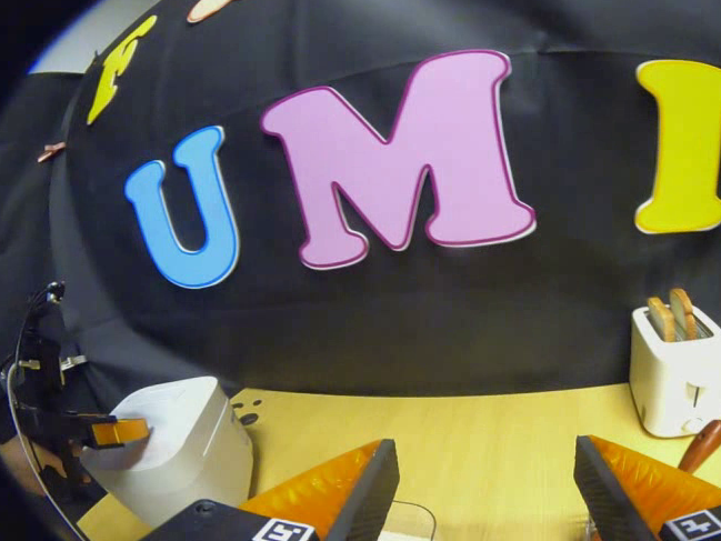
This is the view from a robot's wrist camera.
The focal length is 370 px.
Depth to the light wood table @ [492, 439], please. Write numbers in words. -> Forty-seven centimetres.
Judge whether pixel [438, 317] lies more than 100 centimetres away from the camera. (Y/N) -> N.
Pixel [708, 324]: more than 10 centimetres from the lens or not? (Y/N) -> Y.
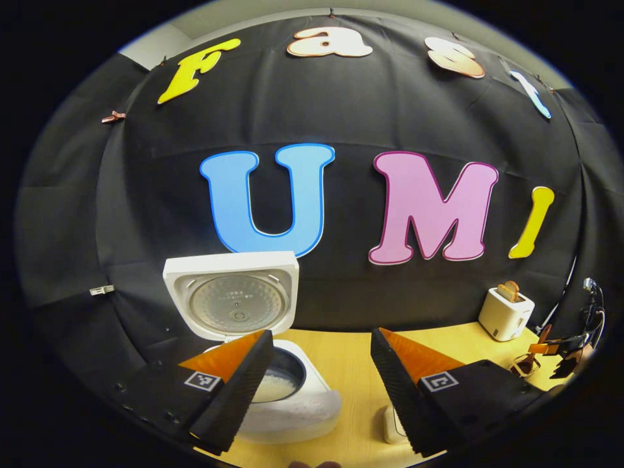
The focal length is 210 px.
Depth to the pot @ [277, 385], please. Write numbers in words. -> Thirty-six centimetres.
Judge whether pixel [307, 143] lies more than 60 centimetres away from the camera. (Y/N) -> N.
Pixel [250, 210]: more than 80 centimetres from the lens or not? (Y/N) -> N.
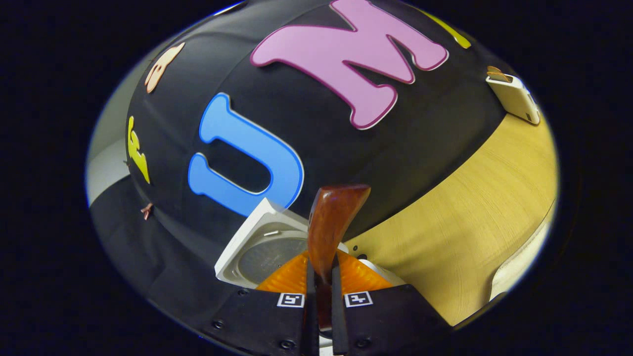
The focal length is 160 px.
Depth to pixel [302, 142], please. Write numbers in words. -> Twenty-seven centimetres.
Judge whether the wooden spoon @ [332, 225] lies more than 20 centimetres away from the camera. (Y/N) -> N.
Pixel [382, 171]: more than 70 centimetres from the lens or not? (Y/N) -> N.
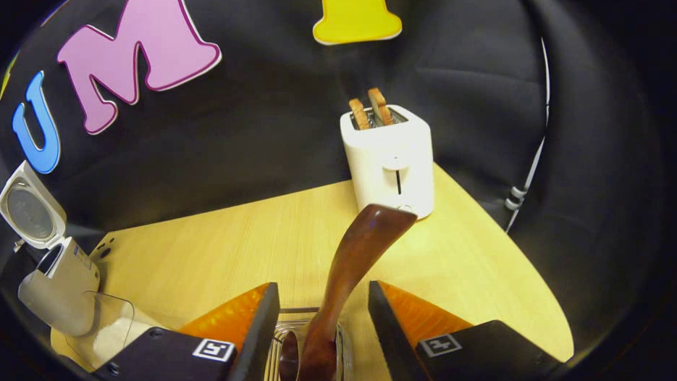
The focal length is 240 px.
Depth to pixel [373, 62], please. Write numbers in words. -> Thirty-seven centimetres.
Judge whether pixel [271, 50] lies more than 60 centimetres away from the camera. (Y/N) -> N.
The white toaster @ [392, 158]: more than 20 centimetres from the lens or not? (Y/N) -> Y.
